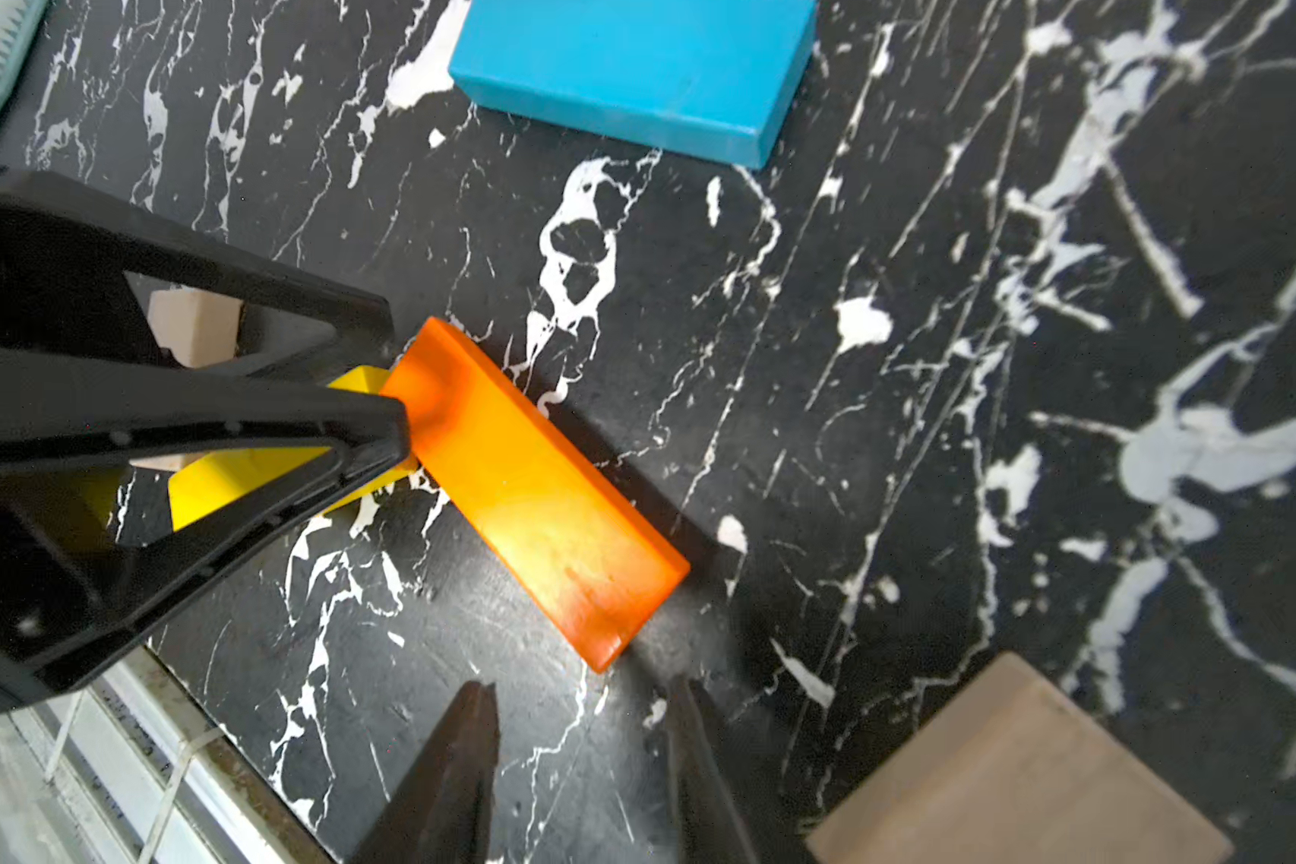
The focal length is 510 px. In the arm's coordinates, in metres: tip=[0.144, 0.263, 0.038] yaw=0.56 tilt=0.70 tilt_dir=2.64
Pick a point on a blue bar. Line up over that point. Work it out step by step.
Blue bar: pixel (662, 64)
Going straight down, the gripper lands at: (632, 658)
Gap right in the image ≈ 0.013 m
Gap up in the image ≈ 0.129 m
Image right, in the arm's axes = (cos(yaw), sin(yaw)) = (cos(0.56), sin(0.56)) = (0.847, 0.531)
Image up, in the arm's axes = (-sin(yaw), cos(yaw)) = (-0.531, 0.847)
Move = gap right × image right + gap up × image up = 0.013 × (0.847, 0.531) + 0.129 × (-0.531, 0.847) = (-0.057, 0.116) m
Target = tip + move = (0.144, 0.263) + (-0.057, 0.116) = (0.087, 0.379) m
Length of the move = √((-0.057)² + 0.116²) = 0.129 m
Lined up already (within 0.02 m)? 0.129 ≥ 0.02, so no
